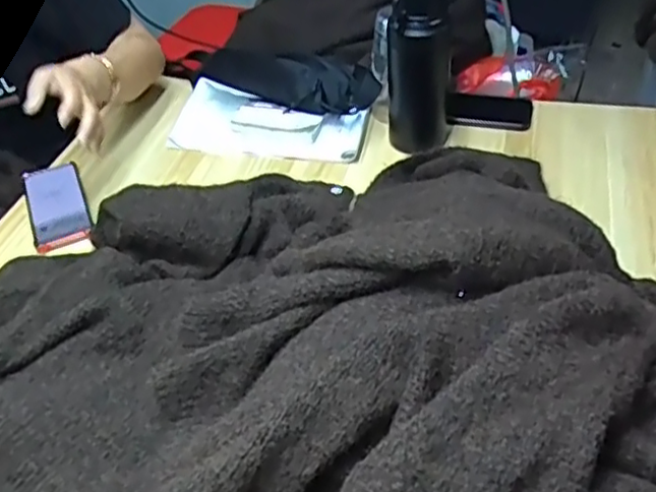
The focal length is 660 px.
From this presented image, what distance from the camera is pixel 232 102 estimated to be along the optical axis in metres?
1.03

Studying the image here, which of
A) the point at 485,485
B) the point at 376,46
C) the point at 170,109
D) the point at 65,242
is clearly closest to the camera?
the point at 485,485

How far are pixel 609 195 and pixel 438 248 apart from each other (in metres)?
0.38

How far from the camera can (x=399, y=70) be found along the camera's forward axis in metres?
0.85

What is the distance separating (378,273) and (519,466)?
0.684 ft

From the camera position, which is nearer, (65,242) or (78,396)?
(78,396)

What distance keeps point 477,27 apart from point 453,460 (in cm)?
85.9

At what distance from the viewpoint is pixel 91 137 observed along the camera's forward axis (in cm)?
77.7

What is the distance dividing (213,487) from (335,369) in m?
0.11

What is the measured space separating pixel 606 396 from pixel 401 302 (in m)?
0.18

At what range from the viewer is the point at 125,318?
0.65 meters

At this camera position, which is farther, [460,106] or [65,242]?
[460,106]

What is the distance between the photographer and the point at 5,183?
39.26 inches

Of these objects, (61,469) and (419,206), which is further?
(419,206)

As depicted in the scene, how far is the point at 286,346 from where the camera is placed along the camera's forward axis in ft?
1.88

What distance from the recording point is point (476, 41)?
1.10 m

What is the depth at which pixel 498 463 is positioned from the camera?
16.86 inches

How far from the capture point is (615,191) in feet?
2.69

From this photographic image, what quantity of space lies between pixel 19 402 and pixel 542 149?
27.72 inches

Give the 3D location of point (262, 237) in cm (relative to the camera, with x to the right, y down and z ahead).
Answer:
(-7.8, -1.0, 79.6)

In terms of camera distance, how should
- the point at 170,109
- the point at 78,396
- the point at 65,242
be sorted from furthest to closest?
1. the point at 170,109
2. the point at 65,242
3. the point at 78,396

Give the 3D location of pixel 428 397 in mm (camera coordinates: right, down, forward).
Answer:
(70, 106, 461)

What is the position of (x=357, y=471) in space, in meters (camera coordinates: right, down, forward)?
(0.020, 0.153, 0.449)
